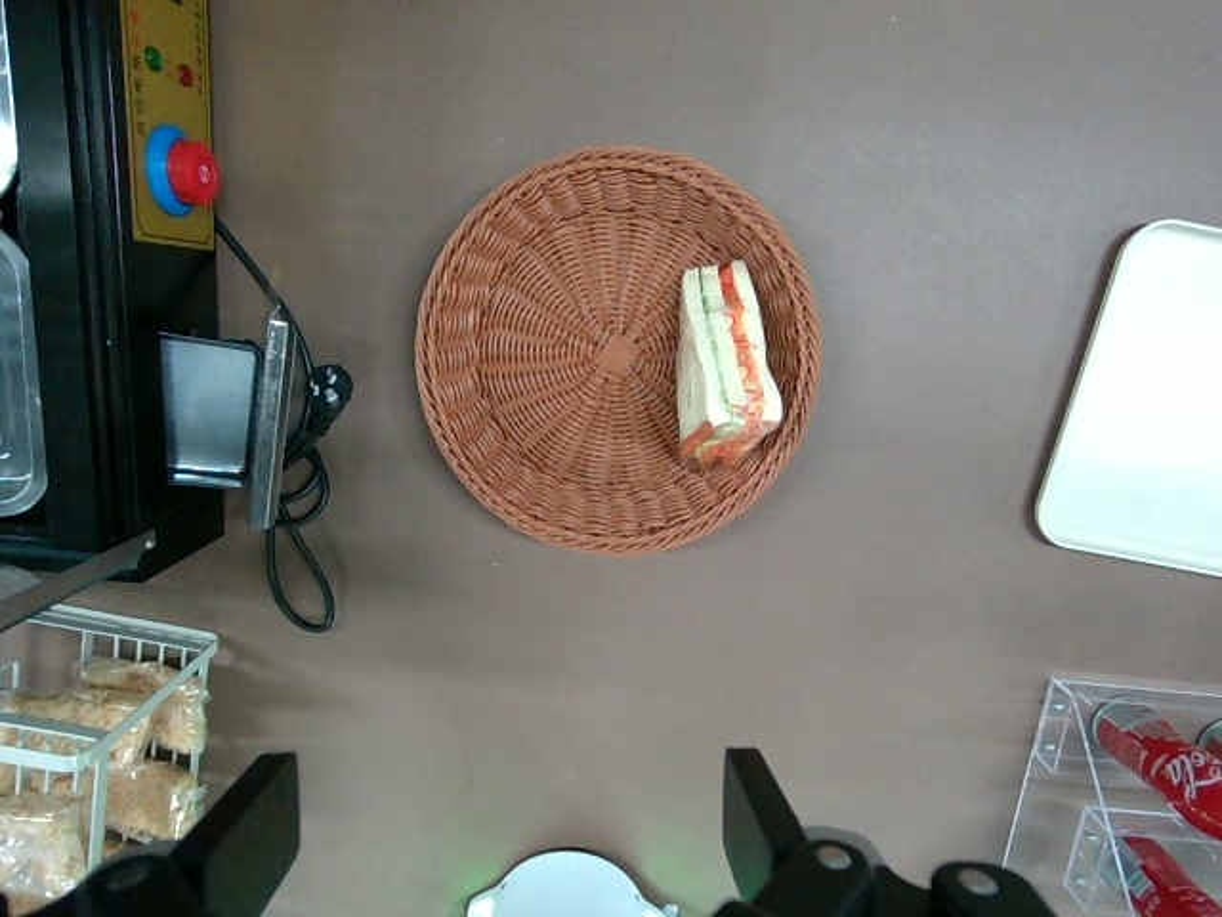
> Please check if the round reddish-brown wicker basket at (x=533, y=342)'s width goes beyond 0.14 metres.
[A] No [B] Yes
B
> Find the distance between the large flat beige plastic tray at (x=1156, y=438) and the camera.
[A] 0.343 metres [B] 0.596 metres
B
